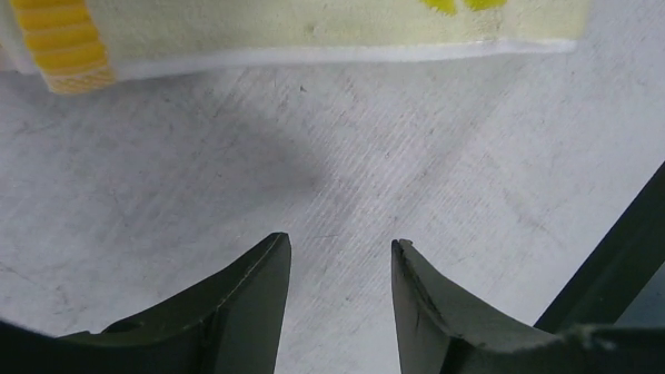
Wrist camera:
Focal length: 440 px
Would the gripper still be short of the cream towel near (x=105, y=2) after advancing 3 cm in the direction it points? True or false?
false
Which direction, left or right, aligns the end effector with the cream towel near (x=105, y=2)?
left
